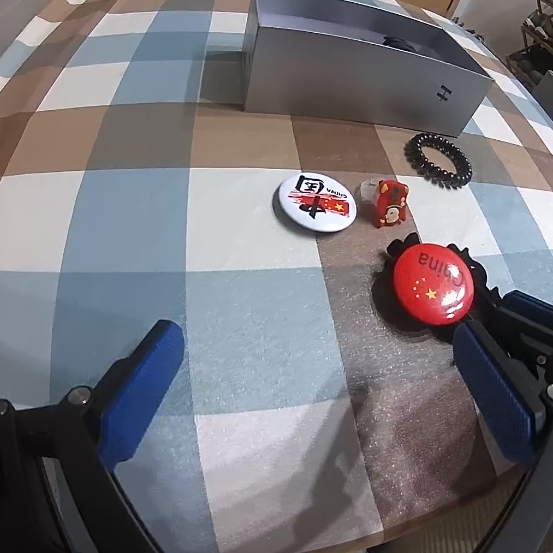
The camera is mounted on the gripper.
Is more or less of the red badge at pixel (431, 279) found on the photo's right half than on its left half? Format: JSON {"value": "more"}
To shift the view from the red badge at pixel (431, 279) toward the white badge at pixel (319, 203), should the camera pan right or left? Format: JSON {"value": "left"}
